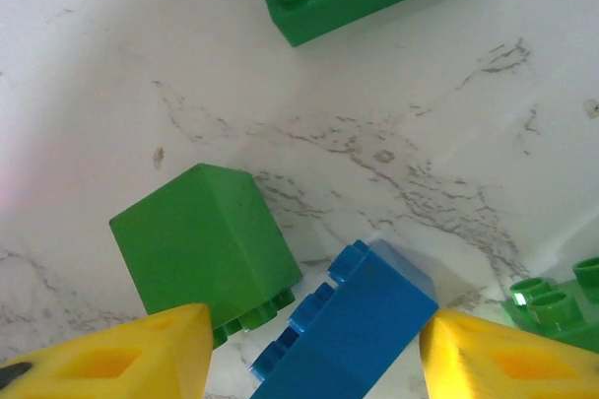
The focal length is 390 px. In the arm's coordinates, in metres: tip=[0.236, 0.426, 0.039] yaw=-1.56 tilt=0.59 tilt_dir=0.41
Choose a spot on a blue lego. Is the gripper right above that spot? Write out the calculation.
Blue lego: at (347, 332)
Spot straight below the gripper: (317, 327)
Error right in the image ≈ 0.008 m
Error up in the image ≈ 0.001 m
Image right, in the arm's axes = (cos(yaw), sin(yaw)) = (cos(-1.56), sin(-1.56)) = (0.011, -1.000)
Image up, in the arm's axes = (-sin(yaw), cos(yaw)) = (1.000, 0.011)
Move = error right × image right + error up × image up = 0.008 × (0.011, -1.000) + 0.001 × (1.000, 0.011) = (0.001, -0.008) m
Goal = tip + move = (0.236, 0.426) + (0.001, -0.008) = (0.237, 0.418) m
Length of the move = √(0.001² + (-0.008)²) = 0.008 m
Lined up (within 0.02 m)? 0.008 < 0.02, so yes
